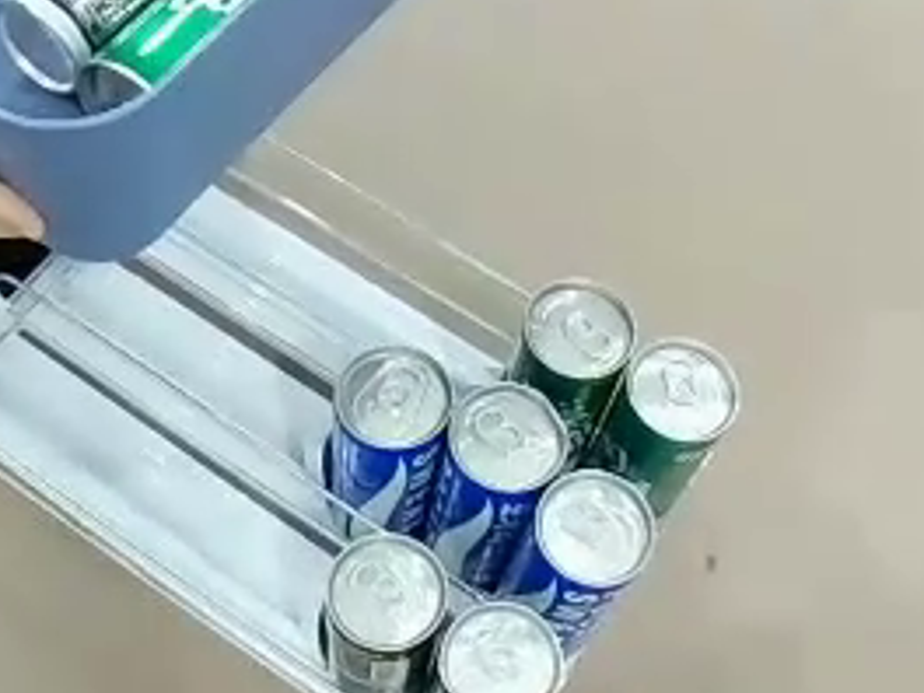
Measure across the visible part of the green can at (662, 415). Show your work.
Physical span ≈ 4.8 cm
Opposite edges: (623, 387), (712, 450)
Span in pixels = sqrt((712 - 623)^2 + (450 - 387)^2) = 109 px
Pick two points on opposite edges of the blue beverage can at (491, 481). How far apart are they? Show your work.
Physical span ≈ 4.2 cm
Opposite edges: (447, 459), (534, 504)
Span in pixels = sqrt((534 - 447)^2 + (504 - 459)^2) = 98 px
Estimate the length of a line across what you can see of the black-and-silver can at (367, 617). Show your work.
Physical span ≈ 4.8 cm
Opposite edges: (322, 605), (434, 635)
Span in pixels = sqrt((434 - 322)^2 + (635 - 605)^2) = 116 px
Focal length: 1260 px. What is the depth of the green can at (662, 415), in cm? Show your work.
Depth = focal length * physical span / span in pixels = 1260 * 4.8 / 109 = 55.5 cm
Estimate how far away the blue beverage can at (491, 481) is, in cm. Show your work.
Depth = focal length * physical span / span in pixels = 1260 * 4.2 / 98 = 54.0 cm
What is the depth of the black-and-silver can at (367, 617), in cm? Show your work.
Depth = focal length * physical span / span in pixels = 1260 * 4.8 / 116 = 52.1 cm
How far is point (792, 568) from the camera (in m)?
0.66
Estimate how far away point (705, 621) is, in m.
0.65
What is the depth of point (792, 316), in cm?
72.0
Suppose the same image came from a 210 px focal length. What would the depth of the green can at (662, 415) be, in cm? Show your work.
Depth = focal length * physical span / span in pixels = 210 * 4.8 / 109 = 9.2 cm
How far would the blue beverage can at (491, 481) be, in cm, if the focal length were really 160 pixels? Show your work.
Depth = focal length * physical span / span in pixels = 160 * 4.2 / 98 = 6.9 cm
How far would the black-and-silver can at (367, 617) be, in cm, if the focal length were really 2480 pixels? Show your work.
Depth = focal length * physical span / span in pixels = 2480 * 4.8 / 116 = 102.6 cm
